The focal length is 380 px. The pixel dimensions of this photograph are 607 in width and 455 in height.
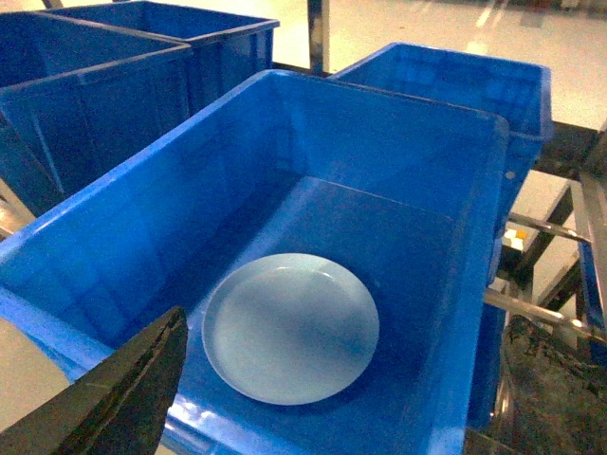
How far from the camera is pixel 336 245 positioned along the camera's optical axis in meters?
0.520

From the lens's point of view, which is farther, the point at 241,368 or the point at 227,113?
the point at 227,113

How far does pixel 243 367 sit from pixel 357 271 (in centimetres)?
18.8

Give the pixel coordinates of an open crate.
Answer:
(454, 283)

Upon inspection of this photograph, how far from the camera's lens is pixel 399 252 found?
51.1cm

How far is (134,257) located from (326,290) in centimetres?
21.6

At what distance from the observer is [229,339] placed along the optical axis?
0.402 m

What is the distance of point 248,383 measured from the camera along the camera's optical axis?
0.366m

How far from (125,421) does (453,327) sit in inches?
8.20

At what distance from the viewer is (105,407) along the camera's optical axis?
0.066 meters

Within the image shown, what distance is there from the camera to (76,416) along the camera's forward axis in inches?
2.50

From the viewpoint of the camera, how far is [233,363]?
0.382 meters

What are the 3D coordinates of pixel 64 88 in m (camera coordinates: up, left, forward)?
(0.199, 0.327, 0.503)

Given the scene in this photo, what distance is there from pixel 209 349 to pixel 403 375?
198 millimetres

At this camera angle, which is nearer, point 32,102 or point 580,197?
point 32,102

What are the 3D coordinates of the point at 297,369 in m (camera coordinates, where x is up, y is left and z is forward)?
(-0.133, 0.012, 0.381)

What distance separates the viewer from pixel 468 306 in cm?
24.8

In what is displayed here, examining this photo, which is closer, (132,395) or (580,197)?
(132,395)
